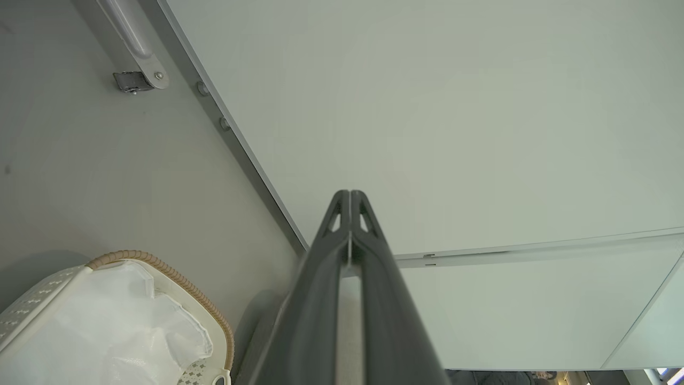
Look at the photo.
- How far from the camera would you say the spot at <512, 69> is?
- About 474 millimetres.
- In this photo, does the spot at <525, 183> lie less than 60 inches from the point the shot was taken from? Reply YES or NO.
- YES.
